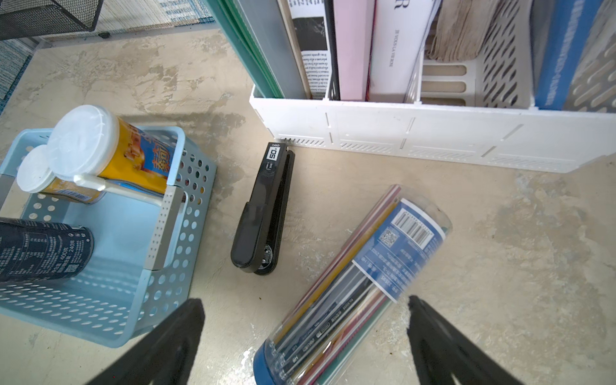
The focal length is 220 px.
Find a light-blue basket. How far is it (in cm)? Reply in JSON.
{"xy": [100, 300], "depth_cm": 28.6}
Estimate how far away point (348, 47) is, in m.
0.160
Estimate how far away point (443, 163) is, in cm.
25.5
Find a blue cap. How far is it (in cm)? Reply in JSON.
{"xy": [264, 368], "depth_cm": 18.4}
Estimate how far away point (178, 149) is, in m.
0.239
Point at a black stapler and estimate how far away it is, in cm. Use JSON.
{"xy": [263, 214], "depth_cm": 23.2}
